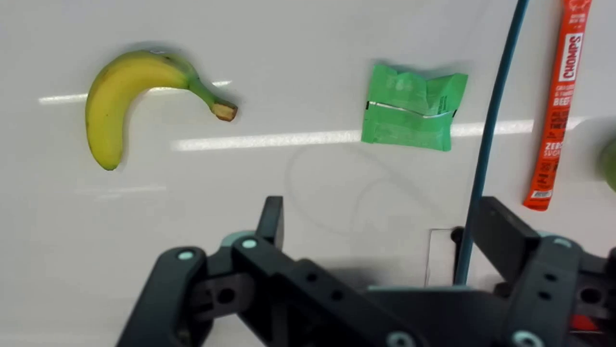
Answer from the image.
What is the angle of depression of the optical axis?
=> 67 degrees.
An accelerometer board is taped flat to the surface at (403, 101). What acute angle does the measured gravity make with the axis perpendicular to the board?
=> 15 degrees.
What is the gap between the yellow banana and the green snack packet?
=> 5.7 inches.
